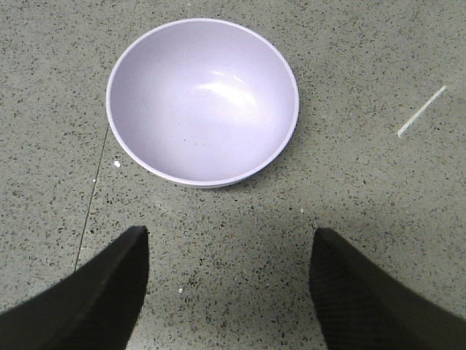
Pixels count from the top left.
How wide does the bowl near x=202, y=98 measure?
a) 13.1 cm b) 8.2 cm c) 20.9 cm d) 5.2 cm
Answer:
a
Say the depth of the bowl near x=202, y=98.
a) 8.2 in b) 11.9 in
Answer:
b
